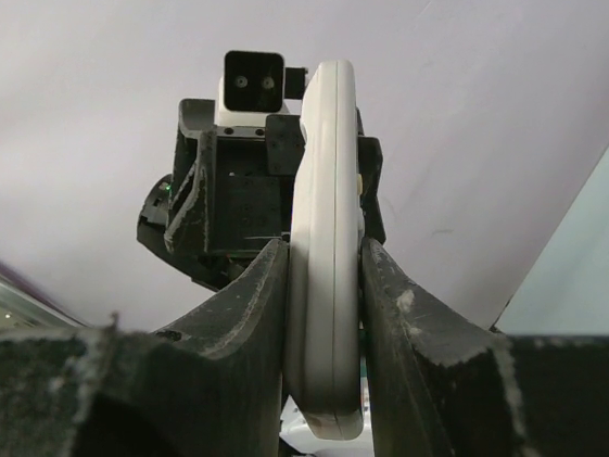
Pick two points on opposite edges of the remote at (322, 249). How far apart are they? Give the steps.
True size ≈ 1.9 cm
Edges: (290, 249), (360, 249)
Apparent size = 360 - 290 = 70 px
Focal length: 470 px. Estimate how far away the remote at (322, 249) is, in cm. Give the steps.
Distance from the camera = focal length · true size / apparent size = 470 · 1.9 / 70 = 12.8 cm
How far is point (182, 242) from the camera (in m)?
0.234
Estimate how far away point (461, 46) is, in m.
0.722
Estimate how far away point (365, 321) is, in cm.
12.0
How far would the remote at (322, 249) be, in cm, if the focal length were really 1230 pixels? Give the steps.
Distance from the camera = focal length · true size / apparent size = 1230 · 1.9 / 70 = 33.4 cm
